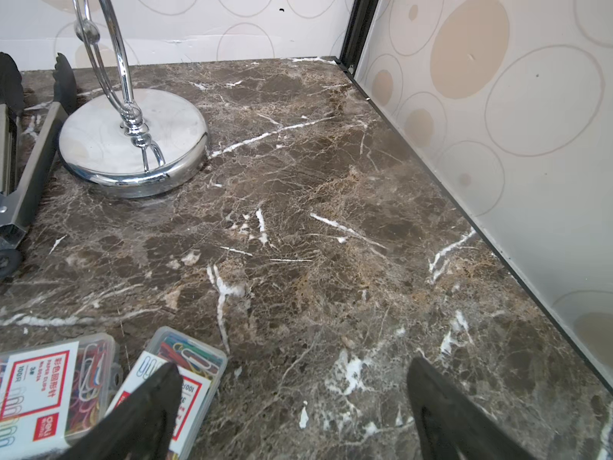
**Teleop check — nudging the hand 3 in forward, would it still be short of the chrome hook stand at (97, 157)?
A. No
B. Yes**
B.

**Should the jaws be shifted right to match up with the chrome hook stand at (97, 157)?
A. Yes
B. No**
B.

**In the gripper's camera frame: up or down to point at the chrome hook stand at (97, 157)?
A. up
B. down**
A.

